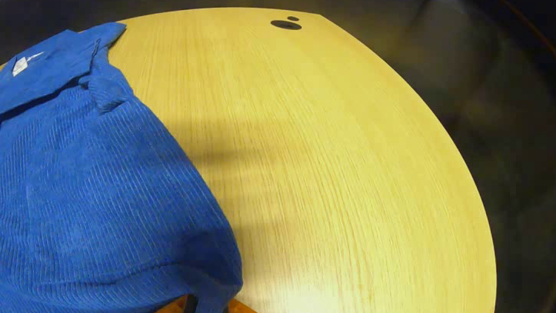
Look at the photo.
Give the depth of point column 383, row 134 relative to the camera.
24.3cm

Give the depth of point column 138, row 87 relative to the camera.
23.6cm

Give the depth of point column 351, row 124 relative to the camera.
24.1cm

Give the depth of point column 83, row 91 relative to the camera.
20.7cm

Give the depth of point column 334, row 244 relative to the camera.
15.8cm

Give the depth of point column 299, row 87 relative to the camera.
26.7cm

